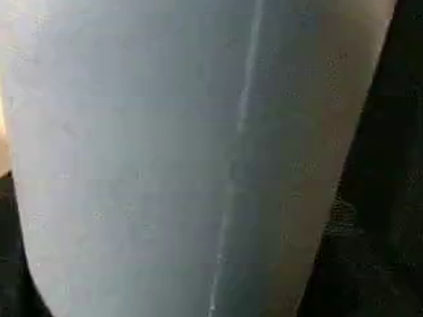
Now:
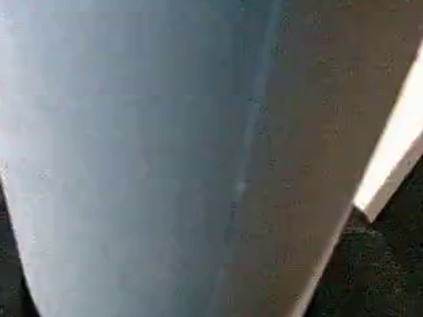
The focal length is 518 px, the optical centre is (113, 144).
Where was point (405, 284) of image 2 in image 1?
on the gripper
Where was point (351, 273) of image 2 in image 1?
on the gripper
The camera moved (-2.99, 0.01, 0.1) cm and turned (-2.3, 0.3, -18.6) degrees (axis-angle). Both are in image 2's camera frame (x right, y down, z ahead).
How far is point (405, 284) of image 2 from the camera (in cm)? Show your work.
Match in image 1: it moves with the camera, so can't triangulate
Estimated depth ≈ 6.9 cm
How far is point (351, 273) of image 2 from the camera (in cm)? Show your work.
Match in image 1: it moves with the camera, so can't triangulate
Estimated depth ≈ 7.2 cm
